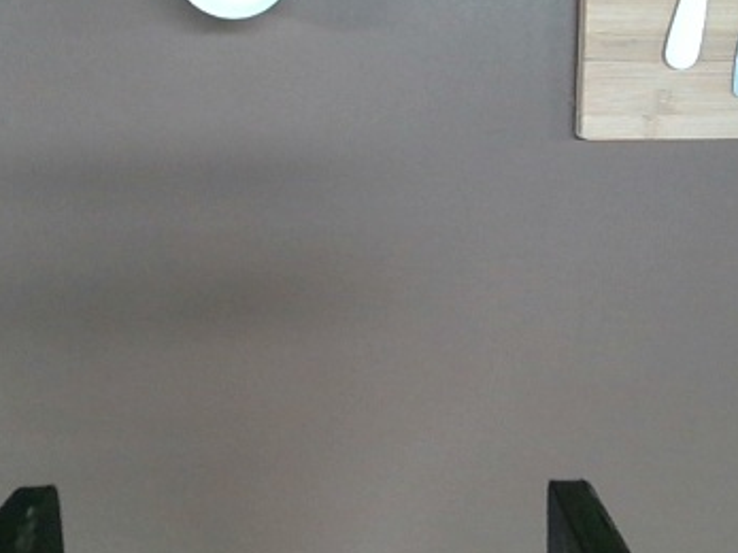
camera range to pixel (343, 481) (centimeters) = 65.5
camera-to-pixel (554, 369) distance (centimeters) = 63.1
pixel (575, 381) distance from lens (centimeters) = 63.4
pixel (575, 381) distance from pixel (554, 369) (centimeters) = 2.0
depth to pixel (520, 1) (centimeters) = 55.5
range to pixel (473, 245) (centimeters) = 60.3
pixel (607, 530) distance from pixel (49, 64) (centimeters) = 53.8
